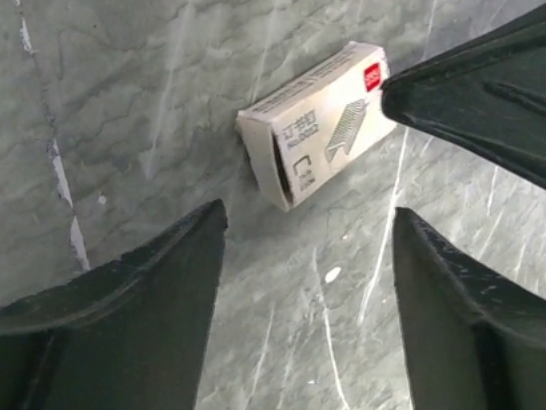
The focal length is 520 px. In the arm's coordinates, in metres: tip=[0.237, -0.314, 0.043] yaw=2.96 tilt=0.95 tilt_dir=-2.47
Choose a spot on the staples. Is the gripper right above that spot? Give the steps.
Staples: pixel (318, 123)
Spot straight below the gripper: (254, 195)
Offset right in the image ≈ 0.016 m
Offset up in the image ≈ 0.023 m
Image right, in the arm's axes = (cos(yaw), sin(yaw)) = (cos(2.96), sin(2.96)) = (-0.984, 0.181)
Image up, in the arm's axes = (-sin(yaw), cos(yaw)) = (-0.181, -0.984)
Move = offset right · image right + offset up · image up = 0.016 · (-0.984, 0.181) + 0.023 · (-0.181, -0.984) = (-0.020, -0.020) m
New position = tip + move = (0.237, -0.314) + (-0.020, -0.020) = (0.217, -0.334) m
Length of the move = √((-0.020)² + (-0.020)²) = 0.028 m
Lined up (within 0.02 m)? 0.028 ≥ 0.02, so no
